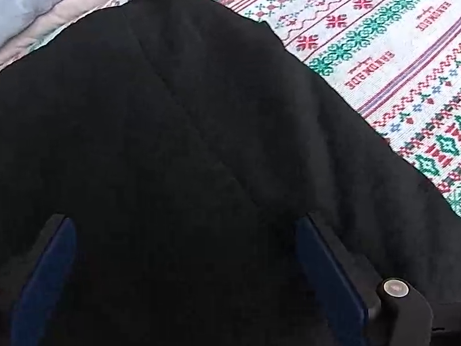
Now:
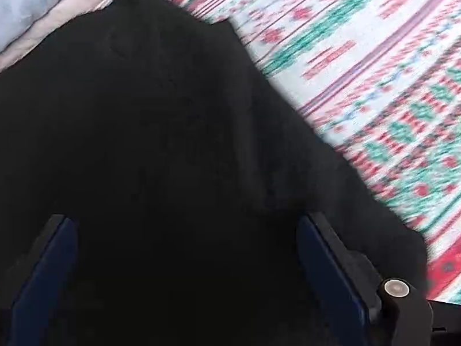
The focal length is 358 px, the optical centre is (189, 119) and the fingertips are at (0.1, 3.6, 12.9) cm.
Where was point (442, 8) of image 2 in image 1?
out of view
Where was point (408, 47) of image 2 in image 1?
[448, 60]
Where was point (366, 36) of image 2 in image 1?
[405, 47]
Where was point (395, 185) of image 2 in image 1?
[446, 197]
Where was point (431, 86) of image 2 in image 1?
out of view
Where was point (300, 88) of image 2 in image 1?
[346, 96]
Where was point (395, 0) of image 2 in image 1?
[430, 12]
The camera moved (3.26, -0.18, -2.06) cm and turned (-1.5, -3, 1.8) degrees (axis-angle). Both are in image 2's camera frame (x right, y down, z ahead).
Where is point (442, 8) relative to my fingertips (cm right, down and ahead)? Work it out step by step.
Same point in image 1: out of view, so can't triangulate
Depth ≈ 18.8 cm
Right of the camera ≈ 17.2 cm
Down from the camera ≈ -7.5 cm
Offset = (right, down, depth) - fingertips = (17.2, -7.5, 18.8) - (0.1, 3.6, 12.9) = (17.1, -11.1, 5.9) cm
Would the fingertips close on that exact spot? no
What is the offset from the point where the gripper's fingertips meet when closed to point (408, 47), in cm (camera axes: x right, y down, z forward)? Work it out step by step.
Same point in image 1: (448, 60)
Lens distortion: too large to triangulate
Depth ≈ 18.9 cm
Right of the camera ≈ 13.7 cm
Down from the camera ≈ -4.5 cm
Offset = (right, down, depth) - fingertips = (13.7, -4.5, 18.9) - (0.1, 3.6, 12.9) = (13.6, -8.1, 6.0) cm
Would the fingertips close on that exact spot? no
